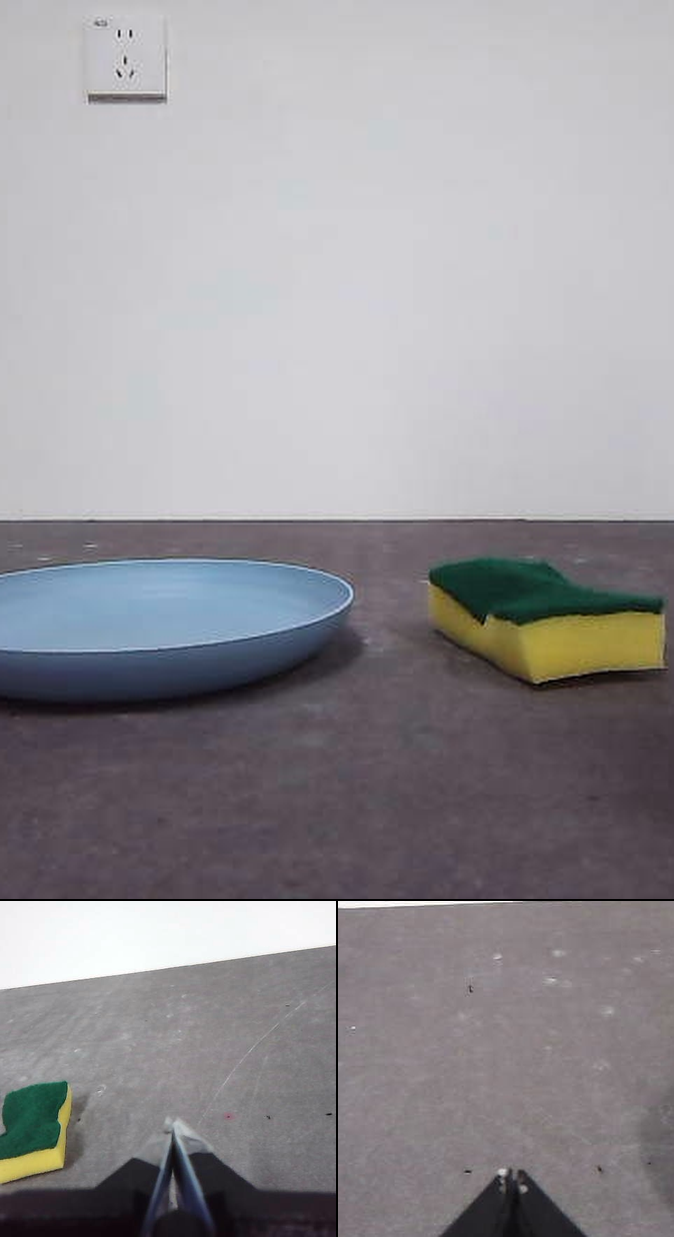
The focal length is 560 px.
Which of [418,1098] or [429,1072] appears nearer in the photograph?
[418,1098]

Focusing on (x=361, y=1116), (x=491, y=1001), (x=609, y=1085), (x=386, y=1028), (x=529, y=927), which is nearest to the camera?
(x=361, y=1116)

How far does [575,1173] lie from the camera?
0.303m

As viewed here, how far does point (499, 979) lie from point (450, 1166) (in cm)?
26.6

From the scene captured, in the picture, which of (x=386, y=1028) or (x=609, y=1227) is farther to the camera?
(x=386, y=1028)

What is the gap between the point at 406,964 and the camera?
0.573 metres

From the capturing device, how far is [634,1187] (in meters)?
0.292

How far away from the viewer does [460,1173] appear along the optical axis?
0.305 m

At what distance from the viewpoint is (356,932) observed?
66.2cm

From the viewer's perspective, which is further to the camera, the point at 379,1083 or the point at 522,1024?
the point at 522,1024

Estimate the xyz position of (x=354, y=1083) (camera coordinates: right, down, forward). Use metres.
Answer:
(-0.104, 0.010, 0.384)

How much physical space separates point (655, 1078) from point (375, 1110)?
0.187 metres

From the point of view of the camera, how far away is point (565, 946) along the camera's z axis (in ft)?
1.989

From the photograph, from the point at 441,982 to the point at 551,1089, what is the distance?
0.676 ft

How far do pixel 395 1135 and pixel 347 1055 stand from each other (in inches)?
4.32

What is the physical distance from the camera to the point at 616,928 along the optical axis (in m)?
0.649

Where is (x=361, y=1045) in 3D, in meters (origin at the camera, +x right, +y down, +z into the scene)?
(-0.110, -0.018, 0.430)

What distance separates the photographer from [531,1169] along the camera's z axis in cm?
30.6

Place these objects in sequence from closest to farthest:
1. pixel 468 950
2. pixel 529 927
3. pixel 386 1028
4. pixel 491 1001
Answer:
1. pixel 386 1028
2. pixel 491 1001
3. pixel 468 950
4. pixel 529 927

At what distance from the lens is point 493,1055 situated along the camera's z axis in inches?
16.21

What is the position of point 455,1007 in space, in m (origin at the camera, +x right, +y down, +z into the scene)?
(-0.044, -0.053, 0.484)

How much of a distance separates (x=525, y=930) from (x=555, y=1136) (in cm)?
38.3

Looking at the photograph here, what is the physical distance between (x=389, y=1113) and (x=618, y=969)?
0.293 meters
